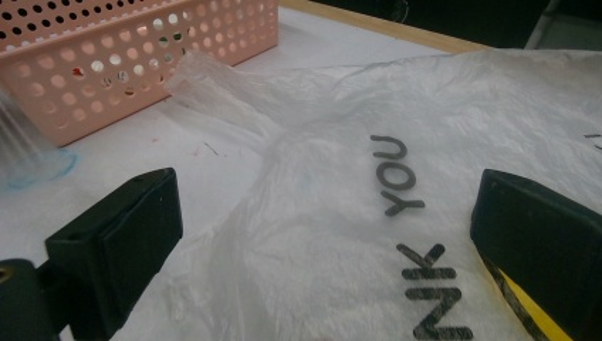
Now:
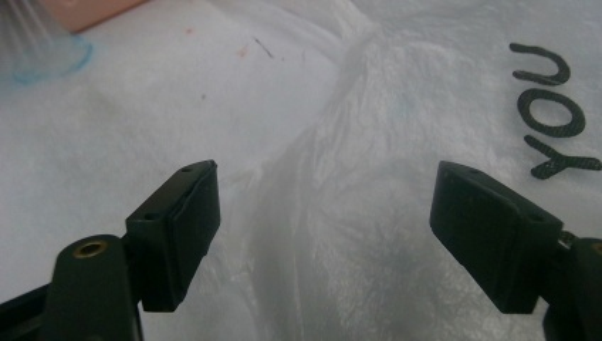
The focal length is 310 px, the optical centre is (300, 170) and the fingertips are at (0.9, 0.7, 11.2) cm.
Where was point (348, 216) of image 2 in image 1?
[270, 252]
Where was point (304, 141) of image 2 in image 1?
[240, 208]
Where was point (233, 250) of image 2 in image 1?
[195, 287]
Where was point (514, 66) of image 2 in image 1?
[373, 149]
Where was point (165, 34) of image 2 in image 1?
[136, 143]
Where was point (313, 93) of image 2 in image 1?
[245, 176]
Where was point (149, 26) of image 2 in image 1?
[123, 138]
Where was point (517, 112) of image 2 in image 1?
[376, 177]
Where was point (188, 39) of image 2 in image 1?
[154, 145]
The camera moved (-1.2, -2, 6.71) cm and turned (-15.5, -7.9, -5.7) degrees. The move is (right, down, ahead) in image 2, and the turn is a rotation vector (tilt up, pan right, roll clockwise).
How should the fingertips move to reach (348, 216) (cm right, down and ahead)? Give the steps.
Same point in image 1: (270, 252)
Lens distortion: small
With the camera's turn undone = (270, 252) rotated by (15.5, 7.9, 5.7) degrees = (310, 165)
Shift in y = 165 − 216 = -51 px
Pixels from centre = 165 − 170 = -5 px
Depth = (focal length × move down − pixels from centre × move ahead) / shift = (310 × (-2) − (-5) × 6.71) / (-51) = (-620 − (-33.55)) / (-51) = -586.45 / (-51) = 11.5 cm
Right of the camera = (x − centre x) × depth / focal length = (348 − 300) × 11.5 / 310 = 1.8 cm
Down from the camera = (y − centre y) × depth / focal length = (216 − 170) × 11.5 / 310 = 1.7 cm
Offset = (right, down, depth) − fingertips = (1.8, 1.7, 11.5) − (0.9, 0.7, 11.2) = (0.9, 1.0, 0.3) cm
Between the fingers? maybe
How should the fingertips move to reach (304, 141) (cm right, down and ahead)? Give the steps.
Same point in image 1: (240, 208)
Lens distortion: small
With the camera's turn undone = (240, 208) rotated by (15.5, 7.9, 5.7) degrees = (284, 120)
Shift in y = 120 − 141 = -21 px
Pixels from centre = 120 − 170 = -50 px
Depth = (focal length × move down − pixels from centre × move ahead) / shift = (310 × (-2) − (-50) × 6.71) / (-21) = (-620 − (-335.5)) / (-21) = -284.5 / (-21) = 13.5 cm
Right of the camera = (x − centre x) × depth / focal length = (304 − 300) × 13.5 / 310 = 0.2 cm
Down from the camera = (y − centre y) × depth / focal length = (141 − 170) × 13.5 / 310 = -1.3 cm
Offset = (right, down, depth) − fingertips = (0.2, -1.3, 13.5) − (0.9, 0.7, 11.2) = (-0.7, -2.0, 2.3) cm
Between the fingers? no
